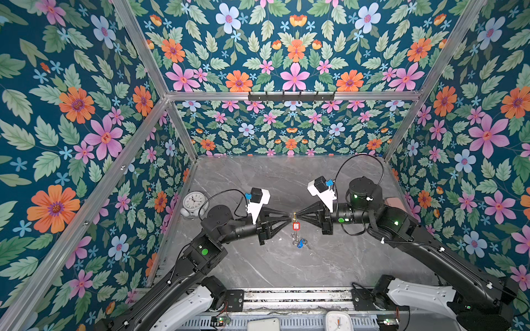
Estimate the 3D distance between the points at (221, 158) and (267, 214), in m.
0.77
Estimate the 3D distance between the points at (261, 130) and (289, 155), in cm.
24.9
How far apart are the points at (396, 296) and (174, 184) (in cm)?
106.9
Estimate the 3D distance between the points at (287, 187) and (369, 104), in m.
0.59
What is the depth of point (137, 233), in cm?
80.8
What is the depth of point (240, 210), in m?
0.53
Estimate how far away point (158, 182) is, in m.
0.94
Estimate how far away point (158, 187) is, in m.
0.94
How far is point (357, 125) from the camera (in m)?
1.11
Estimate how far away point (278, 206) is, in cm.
104.0
